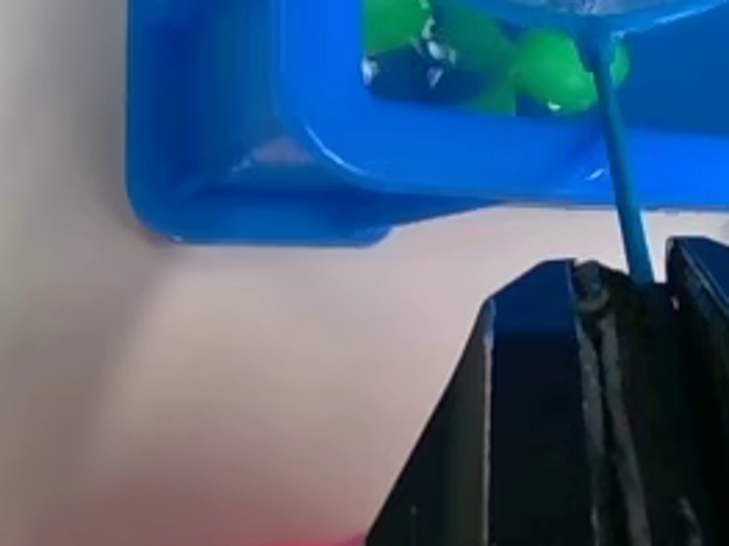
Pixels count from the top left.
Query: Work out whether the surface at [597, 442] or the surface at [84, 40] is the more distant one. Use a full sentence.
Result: Ranking the surface at [597, 442] and the surface at [84, 40] by depth, the farther comes out as the surface at [84, 40].
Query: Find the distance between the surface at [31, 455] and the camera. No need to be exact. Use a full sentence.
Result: The camera sees the surface at [31, 455] at a depth of 184 mm.
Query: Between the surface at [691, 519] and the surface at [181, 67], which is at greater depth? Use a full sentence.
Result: From the camera's viewpoint, the farther of the surface at [691, 519] and the surface at [181, 67] is the surface at [181, 67].
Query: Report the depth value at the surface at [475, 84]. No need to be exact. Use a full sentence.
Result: The distance from the camera to the surface at [475, 84] is 201 mm.
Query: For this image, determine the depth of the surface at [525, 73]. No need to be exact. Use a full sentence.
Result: Seen from the camera, the surface at [525, 73] lies at a depth of 189 mm.
